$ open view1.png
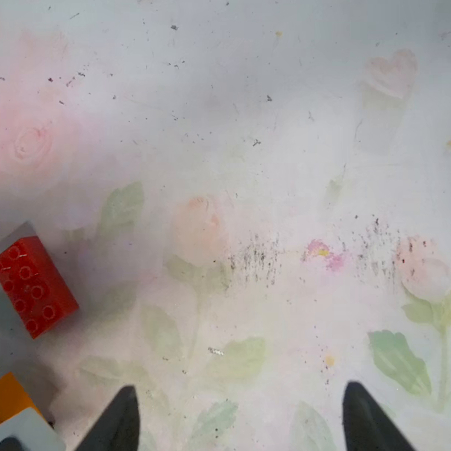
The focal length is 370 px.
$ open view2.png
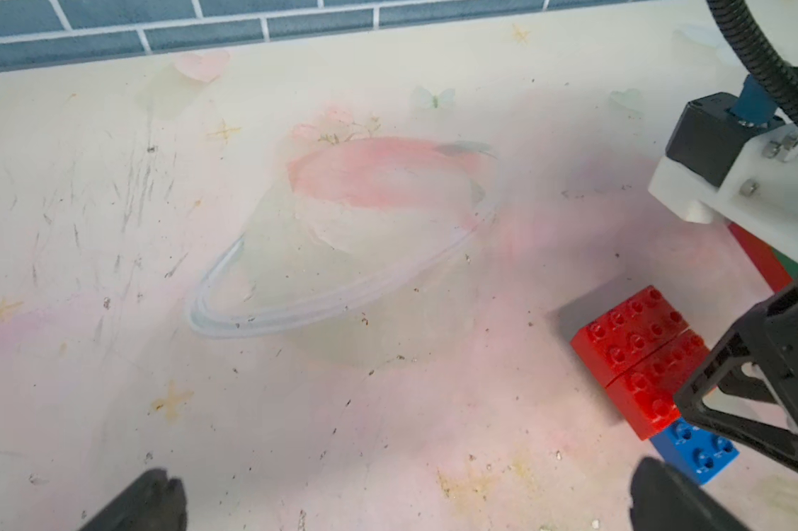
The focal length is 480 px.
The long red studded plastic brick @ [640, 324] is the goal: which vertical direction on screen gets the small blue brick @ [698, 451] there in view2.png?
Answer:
up
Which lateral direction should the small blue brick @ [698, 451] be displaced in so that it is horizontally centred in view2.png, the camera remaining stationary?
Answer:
left
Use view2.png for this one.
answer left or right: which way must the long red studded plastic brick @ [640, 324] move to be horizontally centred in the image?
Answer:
left
